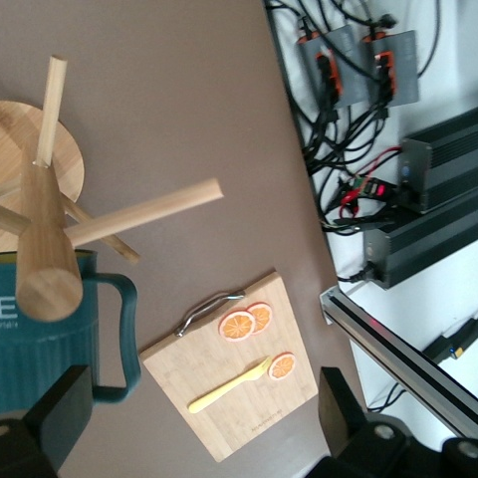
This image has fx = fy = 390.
**Question:** to point at the teal cup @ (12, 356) how must the gripper move in left right and up down
I need it in inches.
**Answer:** Approximately 4.0in left and 0.1in up.

**Question:** Compute the distance along the gripper's forward axis from the finger tips to the teal cup. I need it in inches.
**Answer:** 1.3in along the approach axis.

